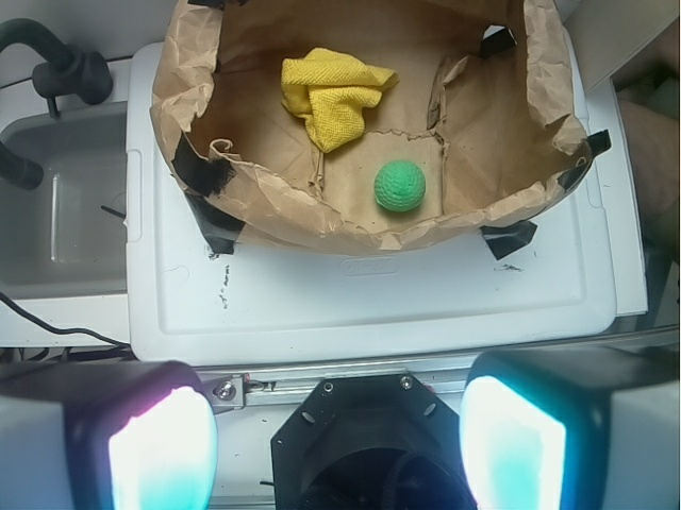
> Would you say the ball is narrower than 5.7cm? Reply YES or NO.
YES
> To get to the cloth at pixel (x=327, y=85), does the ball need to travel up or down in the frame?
Up
